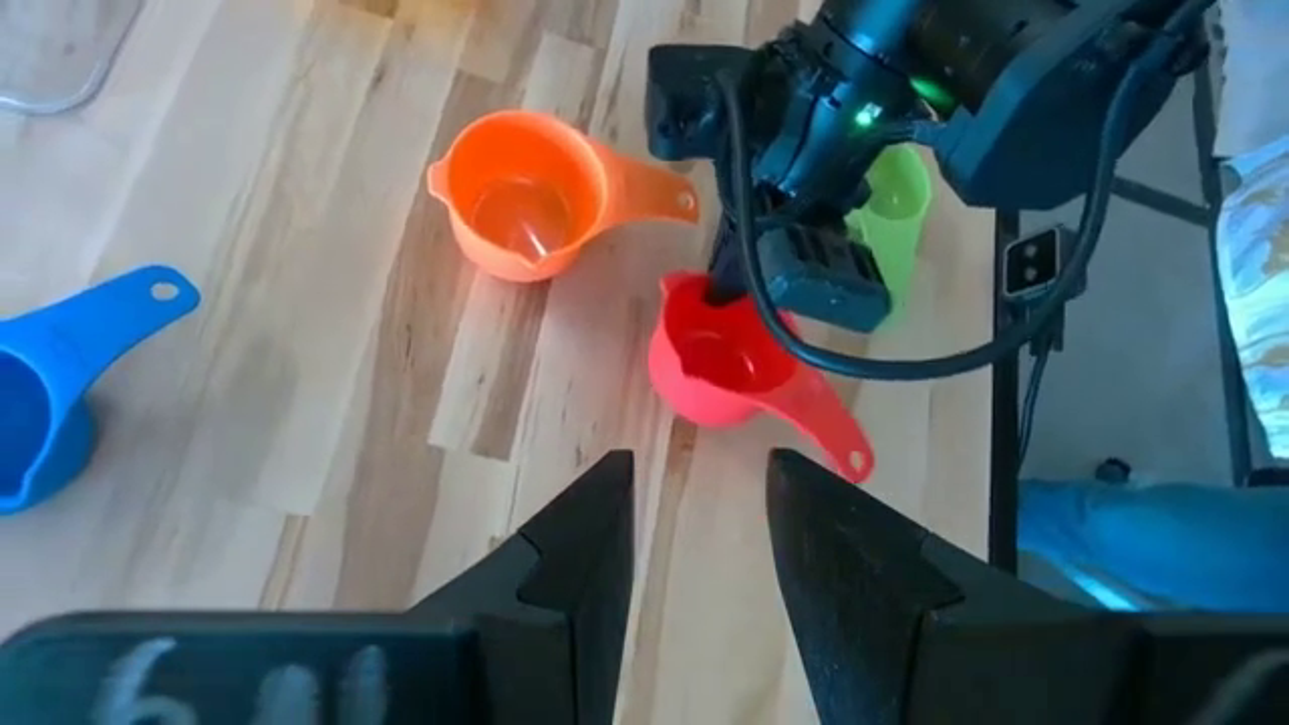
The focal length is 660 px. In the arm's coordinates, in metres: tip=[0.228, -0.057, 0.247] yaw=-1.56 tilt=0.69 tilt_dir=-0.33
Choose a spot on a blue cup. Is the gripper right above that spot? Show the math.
Blue cup: at (65, 341)
Going straight down, the gripper lands at: (540, 540)
Gap right in the image ~ -0.208 m
Gap up in the image ~ 0.076 m
Image right, in the arm's axes = (cos(yaw), sin(yaw)) = (cos(-1.56), sin(-1.56)) = (0.011, -1.000)
Image up, in the arm's axes = (-sin(yaw), cos(yaw)) = (1.000, 0.011)
Move = gap right * image right + gap up * image up = -0.208 * (0.011, -1.000) + 0.076 * (1.000, 0.011) = (0.074, 0.209) m
Target = tip + move = (0.228, -0.057) + (0.074, 0.209) = (0.302, 0.152) m
Distance to move = sqrt(0.074**2 + 0.209**2) = 0.222 m
Lined up (within 0.02 m)? 0.222 >= 0.02, so no
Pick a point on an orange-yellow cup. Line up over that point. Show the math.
Orange-yellow cup: at (534, 188)
Going straight down, the gripper lands at: (540, 540)
Gap right in the image ~ -0.015 m
Gap up in the image ~ 0.206 m
Image right, in the arm's axes = (cos(yaw), sin(yaw)) = (cos(-1.56), sin(-1.56)) = (0.011, -1.000)
Image up, in the arm's axes = (-sin(yaw), cos(yaw)) = (1.000, 0.011)
Move = gap right * image right + gap up * image up = -0.015 * (0.011, -1.000) + 0.206 * (1.000, 0.011) = (0.206, 0.017) m
Target = tip + move = (0.228, -0.057) + (0.206, 0.017) = (0.434, -0.040) m
Distance to move = sqrt(0.206**2 + 0.017**2) = 0.207 m
Lined up before the move (within 0.02 m)? 0.207 >= 0.02, so no
